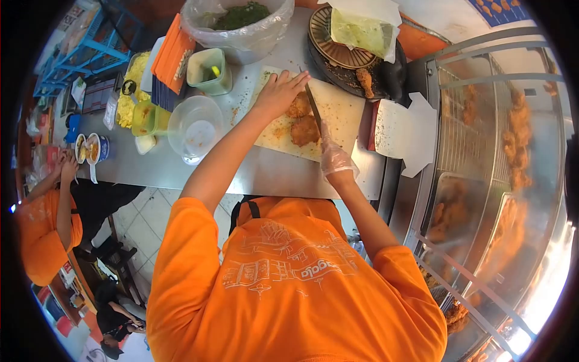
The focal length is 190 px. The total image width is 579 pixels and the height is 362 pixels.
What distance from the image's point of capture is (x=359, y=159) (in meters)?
0.592

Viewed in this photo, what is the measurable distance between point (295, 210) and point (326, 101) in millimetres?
339

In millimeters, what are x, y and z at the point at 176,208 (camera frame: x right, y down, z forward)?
(-192, 43, 252)

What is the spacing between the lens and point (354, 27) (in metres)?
0.400

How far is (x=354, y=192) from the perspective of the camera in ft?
1.402

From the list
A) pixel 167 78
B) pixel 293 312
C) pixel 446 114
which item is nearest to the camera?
pixel 293 312

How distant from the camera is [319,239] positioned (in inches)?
14.85

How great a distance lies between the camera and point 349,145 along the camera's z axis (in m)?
0.561

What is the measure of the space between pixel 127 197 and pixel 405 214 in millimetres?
1823

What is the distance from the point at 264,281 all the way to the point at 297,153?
394 mm

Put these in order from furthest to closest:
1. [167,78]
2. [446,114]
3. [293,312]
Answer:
[446,114] > [167,78] > [293,312]

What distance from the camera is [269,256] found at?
0.317 m

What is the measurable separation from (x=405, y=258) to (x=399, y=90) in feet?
1.592

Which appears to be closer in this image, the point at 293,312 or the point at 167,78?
the point at 293,312

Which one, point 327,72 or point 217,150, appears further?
point 327,72

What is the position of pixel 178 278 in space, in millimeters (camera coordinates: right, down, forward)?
(-150, 123, 179)

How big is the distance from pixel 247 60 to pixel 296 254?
55.5 cm

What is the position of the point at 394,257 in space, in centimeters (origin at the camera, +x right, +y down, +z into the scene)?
(20.7, 15.8, 32.7)

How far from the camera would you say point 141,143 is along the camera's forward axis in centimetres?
43.9

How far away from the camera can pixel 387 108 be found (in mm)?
561

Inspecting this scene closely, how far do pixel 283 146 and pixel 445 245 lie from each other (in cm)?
63.3

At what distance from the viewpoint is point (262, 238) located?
1.309 ft
